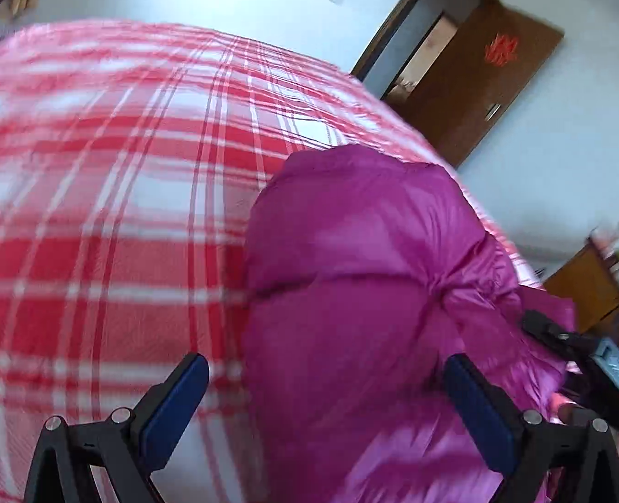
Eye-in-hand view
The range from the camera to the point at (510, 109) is 1.59 meters.
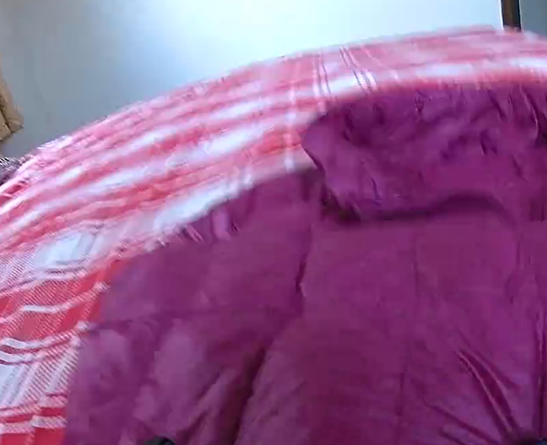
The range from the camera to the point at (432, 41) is 0.94 meters.
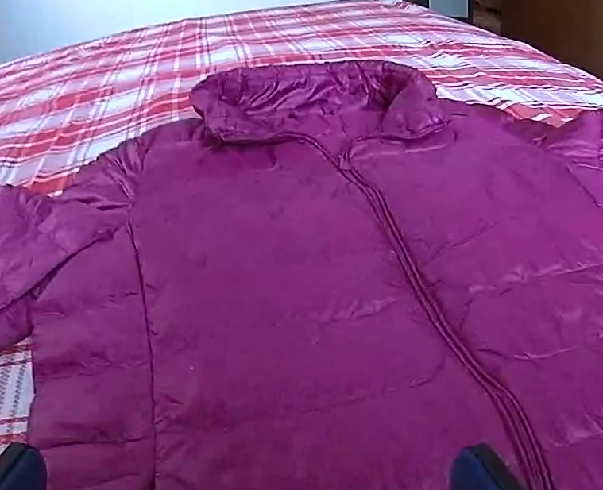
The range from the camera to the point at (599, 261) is 0.26 meters.
